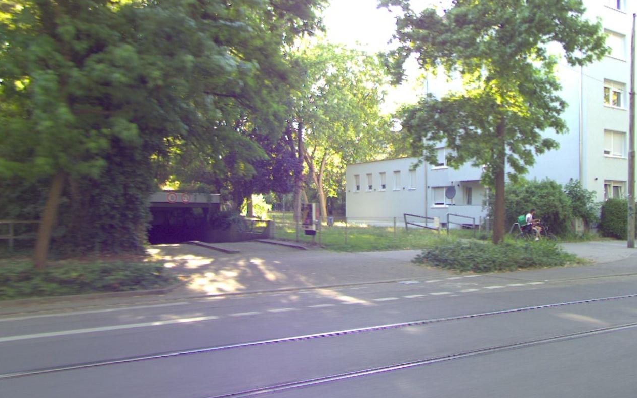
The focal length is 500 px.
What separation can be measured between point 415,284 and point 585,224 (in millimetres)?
21315

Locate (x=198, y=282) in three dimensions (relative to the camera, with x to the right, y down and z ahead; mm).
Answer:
(-2622, 1744, 10794)

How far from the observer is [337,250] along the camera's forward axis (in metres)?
17.6

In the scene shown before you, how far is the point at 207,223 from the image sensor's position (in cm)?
3020

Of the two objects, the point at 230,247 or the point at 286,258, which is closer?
the point at 286,258

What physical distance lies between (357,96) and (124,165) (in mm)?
35113

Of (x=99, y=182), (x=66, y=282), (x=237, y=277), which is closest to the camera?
(x=66, y=282)

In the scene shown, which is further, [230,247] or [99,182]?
[230,247]

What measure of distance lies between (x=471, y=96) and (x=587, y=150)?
16963mm

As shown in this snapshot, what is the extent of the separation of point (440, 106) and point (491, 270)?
198 inches

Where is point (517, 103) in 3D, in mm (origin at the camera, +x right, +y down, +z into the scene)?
(5695, -2641, 14395)

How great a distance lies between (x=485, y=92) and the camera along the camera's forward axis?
1453 centimetres

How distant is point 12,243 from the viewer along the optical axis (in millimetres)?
15231

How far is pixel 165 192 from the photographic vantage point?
92.4 ft

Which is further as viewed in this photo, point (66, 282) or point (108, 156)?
point (108, 156)

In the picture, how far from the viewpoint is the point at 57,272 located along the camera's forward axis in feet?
30.5

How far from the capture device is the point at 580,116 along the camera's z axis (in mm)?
28195

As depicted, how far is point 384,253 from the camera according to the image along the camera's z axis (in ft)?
54.3

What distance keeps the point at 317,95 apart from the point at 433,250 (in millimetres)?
31488

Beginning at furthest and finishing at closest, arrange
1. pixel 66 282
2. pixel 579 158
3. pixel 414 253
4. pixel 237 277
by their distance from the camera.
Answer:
pixel 579 158 → pixel 414 253 → pixel 237 277 → pixel 66 282

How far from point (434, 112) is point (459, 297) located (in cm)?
845

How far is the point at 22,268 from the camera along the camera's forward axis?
929 centimetres

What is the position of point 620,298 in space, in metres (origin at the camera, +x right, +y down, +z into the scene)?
(5.12, 1.63, 8.53)
